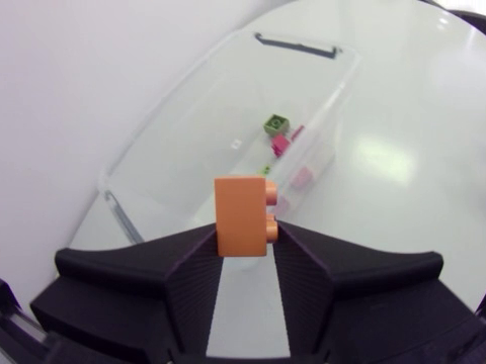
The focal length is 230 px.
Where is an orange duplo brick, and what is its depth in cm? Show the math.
Pixel: (242, 214)
Opposite edges: (245, 176), (247, 256)
Size in pixels = sqrt((247 - 245)^2 + (256 - 176)^2) = 80 px
Real size: about 3.3 cm
Distance from the camera = focal length * real size / size in pixels = 230 * 3.3 / 80 = 9.5 cm
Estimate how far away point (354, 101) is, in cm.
37.8
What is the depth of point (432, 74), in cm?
34.9
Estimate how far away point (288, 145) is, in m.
0.337
